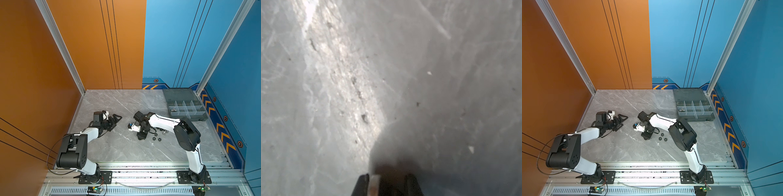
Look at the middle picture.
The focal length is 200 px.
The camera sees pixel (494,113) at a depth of 8cm.
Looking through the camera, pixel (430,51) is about 8cm away.
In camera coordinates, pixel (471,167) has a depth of 9cm.
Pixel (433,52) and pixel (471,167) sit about 5cm from each other.
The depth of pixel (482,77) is 8cm.
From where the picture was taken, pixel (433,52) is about 8cm away.
